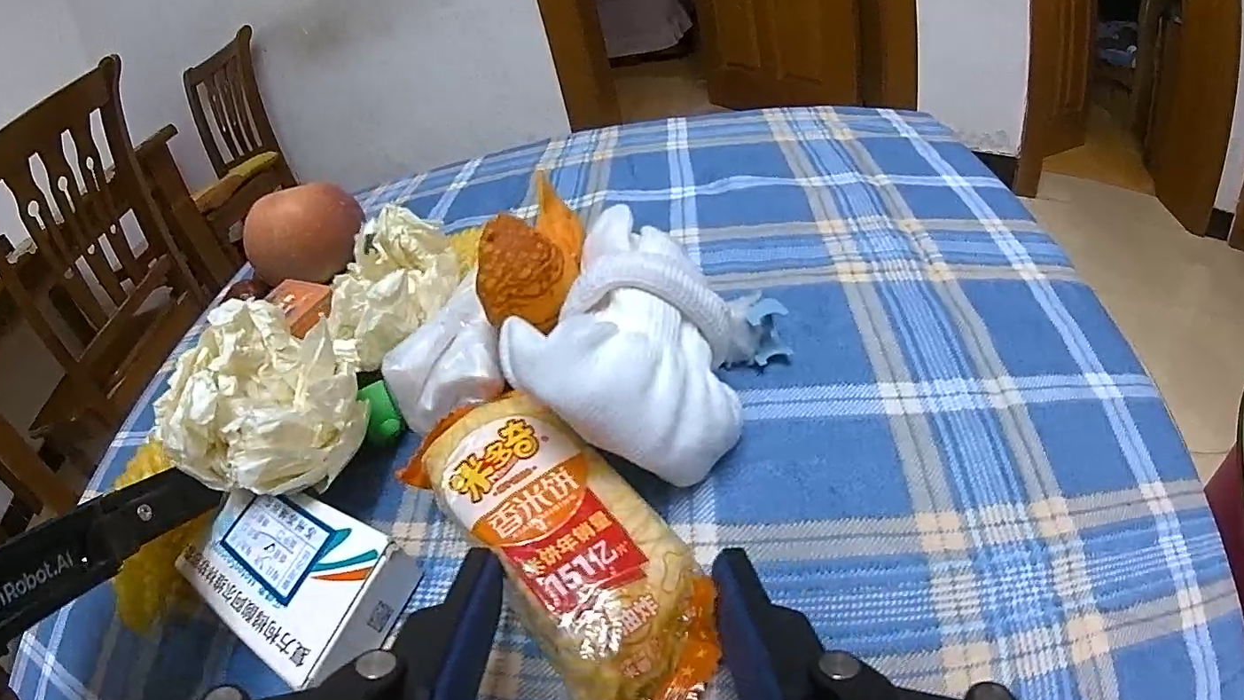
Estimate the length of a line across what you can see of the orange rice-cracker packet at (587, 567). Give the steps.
True size ≈ 3.9 cm
Endpoints: (521, 613), (659, 518)
Apparent size = √((659 − 521)² + (613 − 518)²) = 168 px
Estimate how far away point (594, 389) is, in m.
0.113
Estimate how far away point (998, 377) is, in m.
0.145
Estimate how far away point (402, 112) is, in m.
1.399
